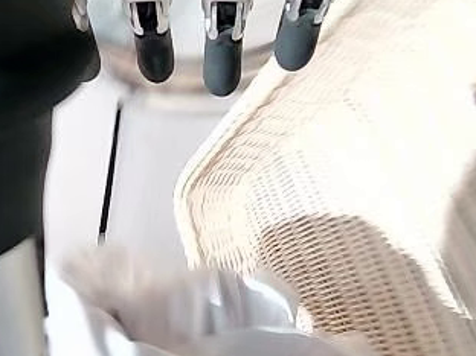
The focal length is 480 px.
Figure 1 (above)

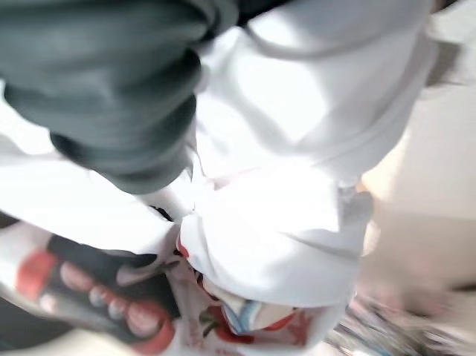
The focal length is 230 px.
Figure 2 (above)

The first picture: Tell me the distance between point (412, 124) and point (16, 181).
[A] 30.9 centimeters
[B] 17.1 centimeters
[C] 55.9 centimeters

[A] 30.9 centimeters

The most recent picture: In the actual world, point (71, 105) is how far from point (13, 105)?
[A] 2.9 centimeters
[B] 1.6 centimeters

[B] 1.6 centimeters

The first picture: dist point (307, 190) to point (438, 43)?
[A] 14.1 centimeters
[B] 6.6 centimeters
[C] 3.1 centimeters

[A] 14.1 centimeters

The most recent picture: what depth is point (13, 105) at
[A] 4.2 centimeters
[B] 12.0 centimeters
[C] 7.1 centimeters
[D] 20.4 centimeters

[C] 7.1 centimeters

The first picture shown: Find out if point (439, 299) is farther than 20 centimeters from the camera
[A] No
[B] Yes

[B] Yes

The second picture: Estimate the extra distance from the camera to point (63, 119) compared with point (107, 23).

2.0 centimeters.

